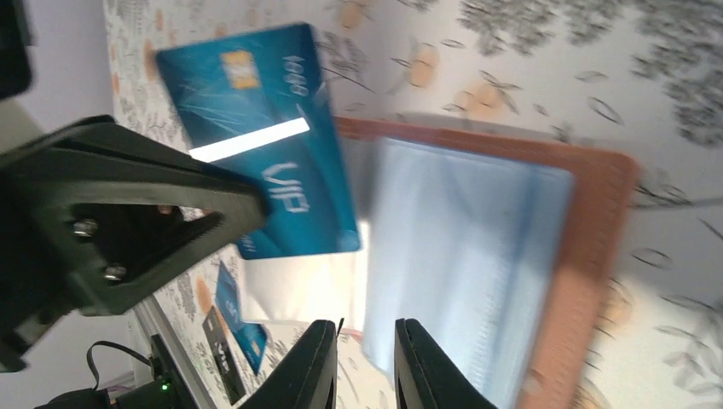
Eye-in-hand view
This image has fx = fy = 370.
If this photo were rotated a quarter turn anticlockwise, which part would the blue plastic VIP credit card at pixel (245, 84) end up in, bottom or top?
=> bottom
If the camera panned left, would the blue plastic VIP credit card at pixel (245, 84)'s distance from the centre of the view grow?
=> no
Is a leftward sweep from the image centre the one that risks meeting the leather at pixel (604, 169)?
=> no
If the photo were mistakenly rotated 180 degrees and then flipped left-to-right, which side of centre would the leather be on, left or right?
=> right
